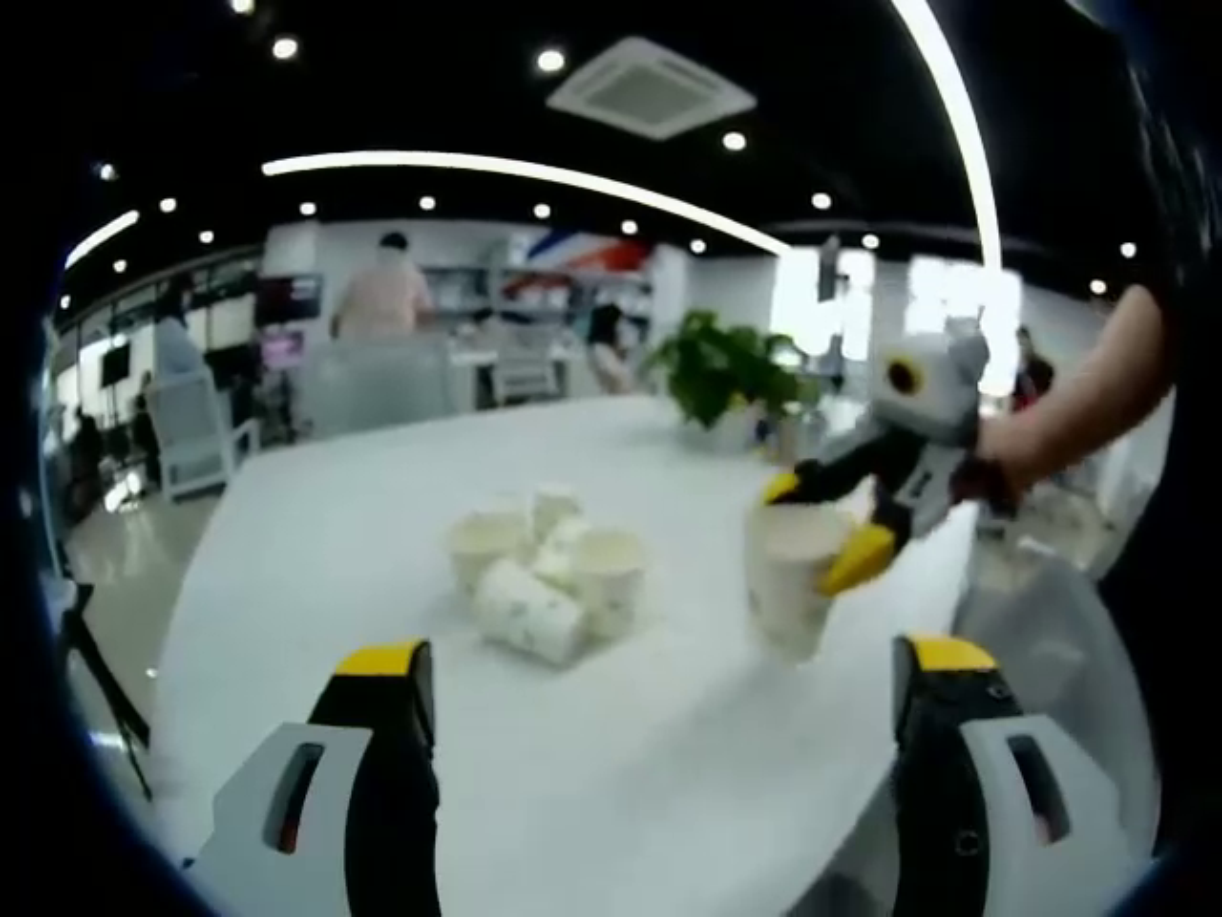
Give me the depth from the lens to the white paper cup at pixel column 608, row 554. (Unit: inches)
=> 13.2 inches
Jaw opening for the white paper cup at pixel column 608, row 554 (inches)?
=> 2.2 inches
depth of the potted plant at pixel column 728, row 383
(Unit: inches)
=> 31.9 inches
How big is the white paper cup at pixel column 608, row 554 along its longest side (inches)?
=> 3.8 inches
